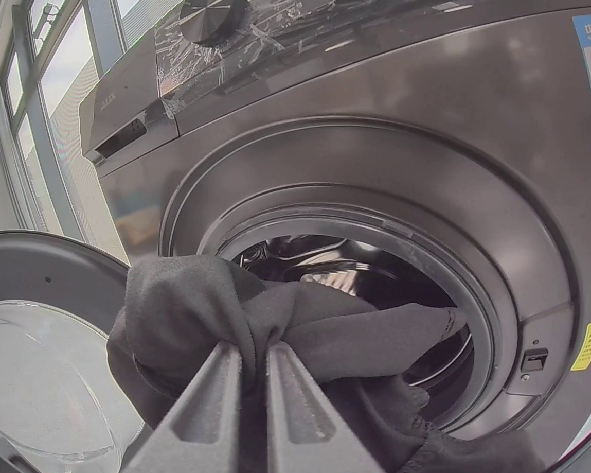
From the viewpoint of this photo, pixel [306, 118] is 17.6 centimeters away.
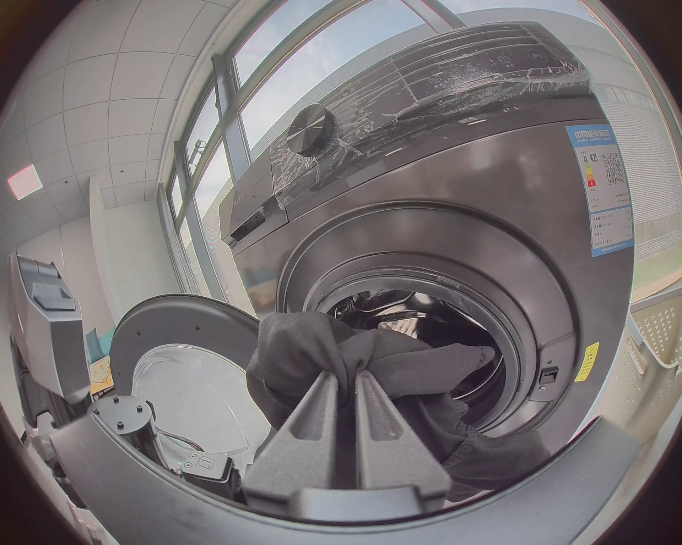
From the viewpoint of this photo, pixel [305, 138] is 17.0 centimeters away.
